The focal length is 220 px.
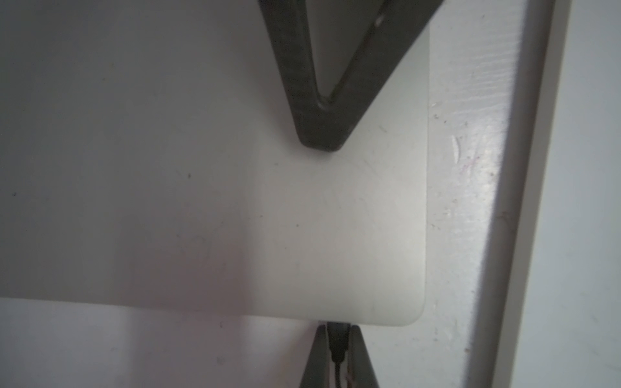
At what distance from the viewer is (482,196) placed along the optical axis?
0.299ft

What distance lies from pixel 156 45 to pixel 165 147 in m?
0.043

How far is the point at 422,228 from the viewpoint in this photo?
9.1 centimetres

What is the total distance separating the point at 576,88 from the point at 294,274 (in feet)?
0.429

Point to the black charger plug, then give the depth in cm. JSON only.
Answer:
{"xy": [337, 337], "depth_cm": 9.3}

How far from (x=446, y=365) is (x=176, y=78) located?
0.166 metres

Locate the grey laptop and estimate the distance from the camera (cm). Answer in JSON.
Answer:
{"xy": [302, 235], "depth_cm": 9.4}

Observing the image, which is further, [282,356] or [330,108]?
[282,356]

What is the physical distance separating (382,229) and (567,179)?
0.072 m

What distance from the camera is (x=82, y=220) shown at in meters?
0.105

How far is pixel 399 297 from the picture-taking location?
9.2 cm

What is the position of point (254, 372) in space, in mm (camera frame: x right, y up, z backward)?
(-33, -74, -102)

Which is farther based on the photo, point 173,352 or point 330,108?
point 173,352

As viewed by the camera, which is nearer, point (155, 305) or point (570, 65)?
point (570, 65)

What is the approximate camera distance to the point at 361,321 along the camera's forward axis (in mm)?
94

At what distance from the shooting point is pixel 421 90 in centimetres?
9.1

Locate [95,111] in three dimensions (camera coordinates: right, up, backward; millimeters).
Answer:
(-107, 41, -102)

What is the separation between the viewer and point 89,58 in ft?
0.332

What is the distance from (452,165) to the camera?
9.1cm
